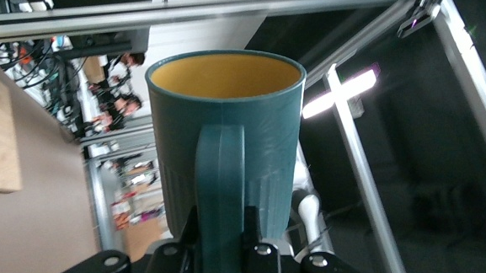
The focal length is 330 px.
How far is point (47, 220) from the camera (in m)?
0.87
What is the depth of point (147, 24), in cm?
67.8
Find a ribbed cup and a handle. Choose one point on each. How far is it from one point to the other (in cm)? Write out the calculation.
Ribbed cup: at (250, 139), depth ≈ 13.1 cm
Handle: at (221, 182), depth ≈ 11.5 cm
Offset across the image ≈ 1.7 cm
Depth offset = 13.1 - 11.5 = 1.6 cm
Total distance = √(offset across the image² + depth offset²) = √(1.7² + 1.6²) = 2.3 cm
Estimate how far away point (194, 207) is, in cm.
14.4
